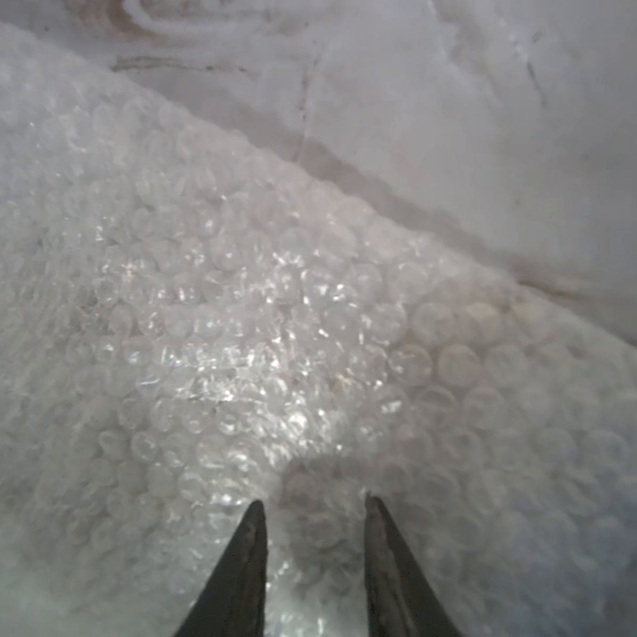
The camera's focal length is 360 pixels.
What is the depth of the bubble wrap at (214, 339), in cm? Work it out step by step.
Actual size ≈ 14.6 cm
Edge pixels: (82, 594), (302, 170)
Apparent size = √((302 − 82)² + (594 − 170)²) = 478 px
Depth = focal length × actual size ÷ apparent size = 360 × 14.6 ÷ 478 = 11.0 cm
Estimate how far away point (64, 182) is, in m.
0.129
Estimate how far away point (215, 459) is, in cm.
10.9
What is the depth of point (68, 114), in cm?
13.1
